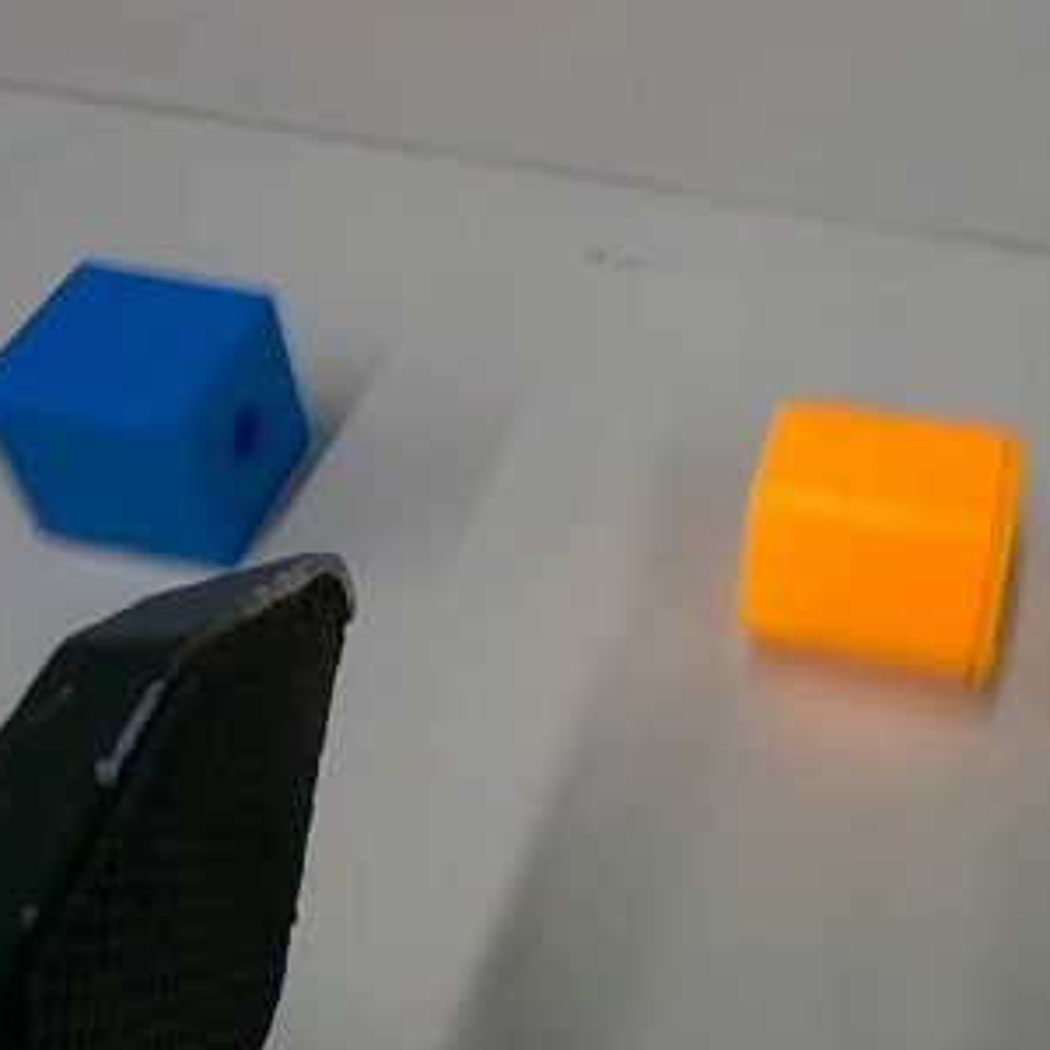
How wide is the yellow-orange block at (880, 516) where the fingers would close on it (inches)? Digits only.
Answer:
1.2
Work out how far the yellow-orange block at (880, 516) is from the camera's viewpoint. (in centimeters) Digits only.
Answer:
16.3
